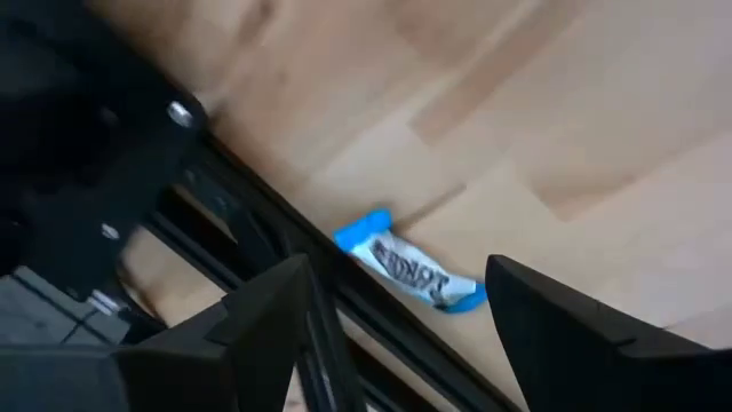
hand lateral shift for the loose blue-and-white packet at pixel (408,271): Right 0.01 meters.
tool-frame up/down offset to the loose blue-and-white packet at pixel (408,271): Down 0.05 meters.
